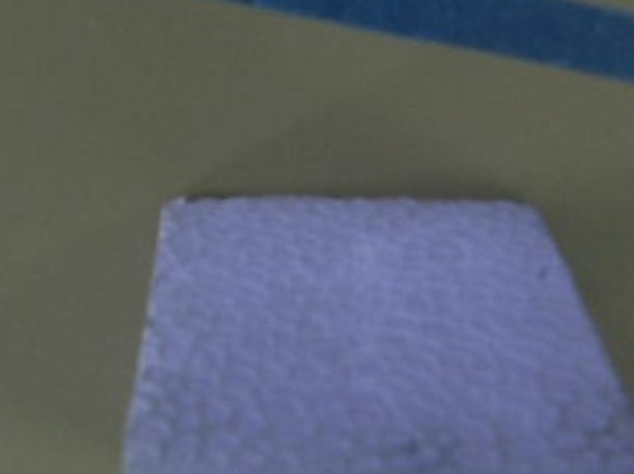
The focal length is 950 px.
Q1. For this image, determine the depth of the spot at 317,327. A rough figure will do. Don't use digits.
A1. twelve centimetres

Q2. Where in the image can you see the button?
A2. not in frame

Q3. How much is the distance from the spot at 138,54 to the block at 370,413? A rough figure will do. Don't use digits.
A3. six centimetres

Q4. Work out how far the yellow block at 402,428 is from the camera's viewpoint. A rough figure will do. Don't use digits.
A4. not in this picture

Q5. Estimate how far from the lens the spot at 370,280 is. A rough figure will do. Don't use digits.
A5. thirteen centimetres

